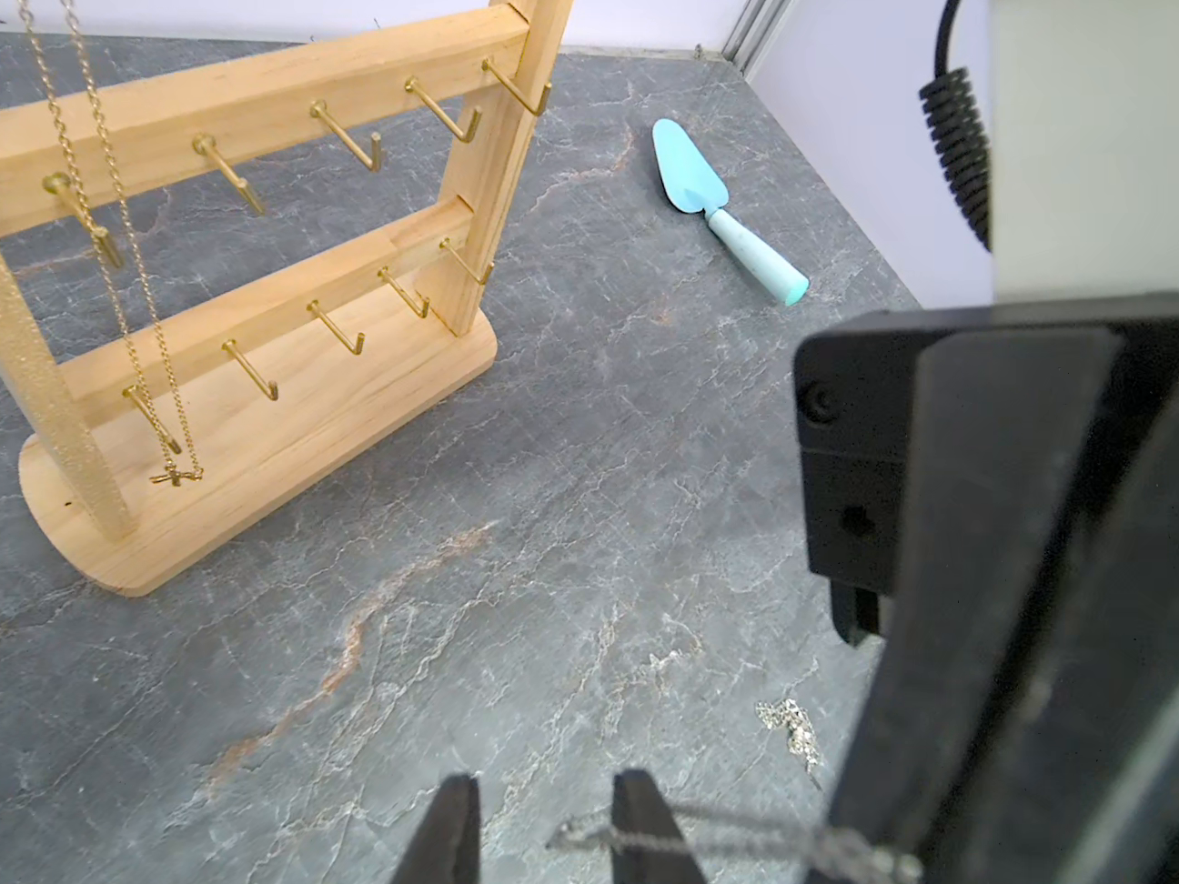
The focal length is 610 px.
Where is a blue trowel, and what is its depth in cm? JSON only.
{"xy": [720, 215], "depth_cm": 53.9}
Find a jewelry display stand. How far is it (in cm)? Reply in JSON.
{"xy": [259, 451], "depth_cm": 31.3}
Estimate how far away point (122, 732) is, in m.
0.25
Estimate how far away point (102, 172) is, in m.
0.17
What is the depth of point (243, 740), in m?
0.27
